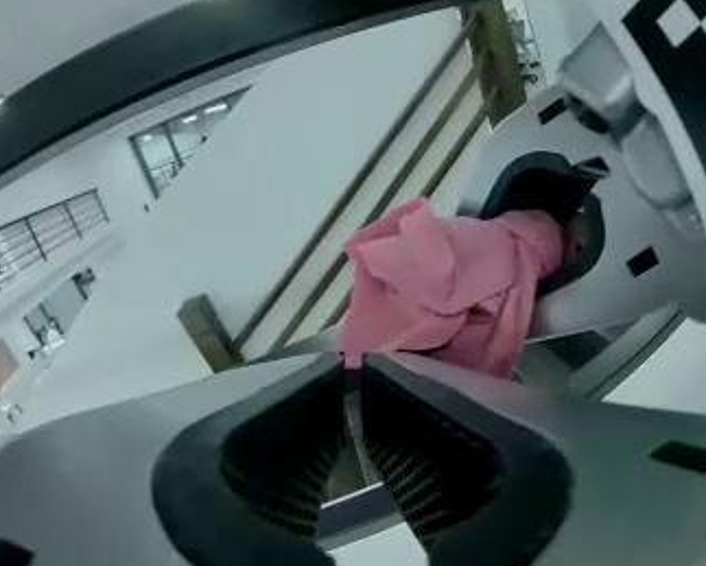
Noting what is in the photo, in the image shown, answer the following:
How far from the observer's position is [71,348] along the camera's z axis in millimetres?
1857

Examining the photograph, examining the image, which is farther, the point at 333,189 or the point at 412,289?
the point at 333,189

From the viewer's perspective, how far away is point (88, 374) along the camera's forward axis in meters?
1.948

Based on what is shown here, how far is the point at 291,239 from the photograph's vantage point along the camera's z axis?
1.790m

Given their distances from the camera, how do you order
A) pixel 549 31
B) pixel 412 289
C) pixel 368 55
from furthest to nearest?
pixel 549 31 > pixel 368 55 > pixel 412 289

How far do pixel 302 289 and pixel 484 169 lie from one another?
5.866ft

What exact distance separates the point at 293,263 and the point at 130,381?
4.565 feet

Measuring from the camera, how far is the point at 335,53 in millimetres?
1421

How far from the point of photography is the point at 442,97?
1.595m

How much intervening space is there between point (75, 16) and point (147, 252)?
401.9 centimetres

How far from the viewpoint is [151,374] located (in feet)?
6.585

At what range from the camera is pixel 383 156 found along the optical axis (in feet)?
5.479

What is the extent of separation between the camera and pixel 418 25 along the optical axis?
141.4cm

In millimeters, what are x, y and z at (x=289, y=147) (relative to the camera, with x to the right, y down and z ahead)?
(-336, -689, 1587)

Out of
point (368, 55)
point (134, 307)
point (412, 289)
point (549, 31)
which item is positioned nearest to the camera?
point (412, 289)

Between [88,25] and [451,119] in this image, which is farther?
[88,25]

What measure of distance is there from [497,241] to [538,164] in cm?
4.4

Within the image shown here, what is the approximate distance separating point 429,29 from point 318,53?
25.87 inches

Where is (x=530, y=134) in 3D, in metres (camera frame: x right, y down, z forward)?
(0.090, -0.070, 0.141)

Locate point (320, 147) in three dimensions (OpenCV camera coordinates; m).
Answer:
(-0.176, -0.699, 1.612)

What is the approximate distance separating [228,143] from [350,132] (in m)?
0.649

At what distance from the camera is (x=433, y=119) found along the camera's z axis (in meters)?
1.640

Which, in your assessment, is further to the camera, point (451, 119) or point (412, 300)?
point (451, 119)
